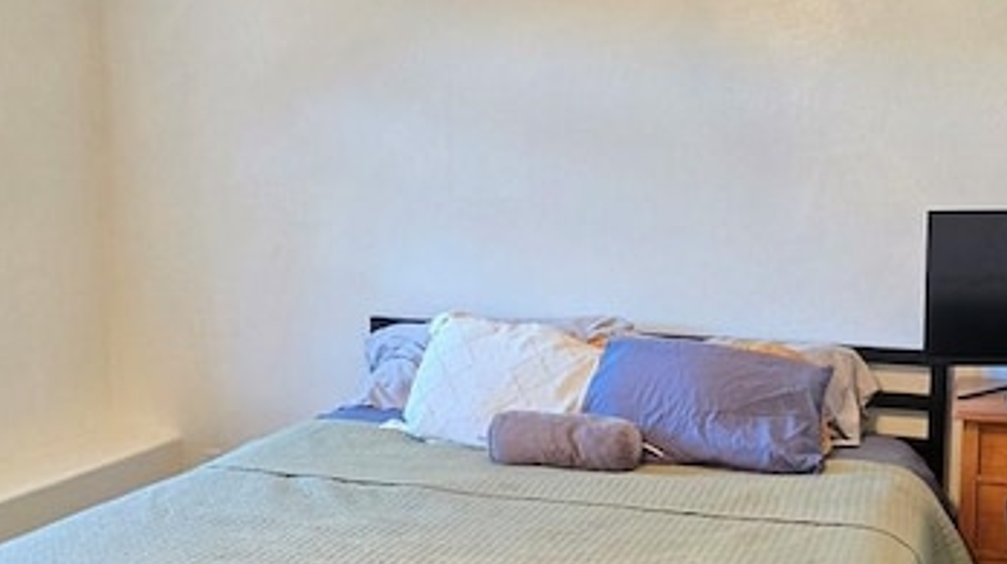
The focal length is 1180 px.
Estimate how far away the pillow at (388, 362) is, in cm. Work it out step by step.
Edge pixels: (401, 322), (377, 410)
Real size ≈ 27.7 cm
Size in pixels = √((401 − 377)² + (410 − 322)²) = 91 px
Distance = focal length × real size / size in pixels = 1180 × 27.7 / 91 = 359.2 cm
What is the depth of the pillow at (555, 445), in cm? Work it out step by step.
Edge pixels: (487, 435), (644, 447)
Real size ≈ 38.8 cm
Size in pixels = √((644 − 487)² + (447 − 435)²) = 157 px
Distance = focal length × real size / size in pixels = 1180 × 38.8 / 157 = 291.6 cm
